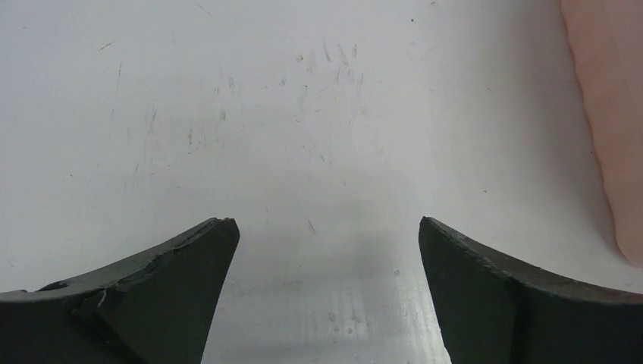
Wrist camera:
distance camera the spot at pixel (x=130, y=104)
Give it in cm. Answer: 23 cm.
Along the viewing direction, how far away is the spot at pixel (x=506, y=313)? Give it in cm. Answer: 8 cm.
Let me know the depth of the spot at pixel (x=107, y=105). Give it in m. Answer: 0.23 m.
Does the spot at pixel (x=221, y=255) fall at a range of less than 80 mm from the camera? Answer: No.
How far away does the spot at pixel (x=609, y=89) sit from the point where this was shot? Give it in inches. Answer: 8 in.
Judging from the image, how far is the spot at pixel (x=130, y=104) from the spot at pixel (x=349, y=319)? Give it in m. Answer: 0.20 m.
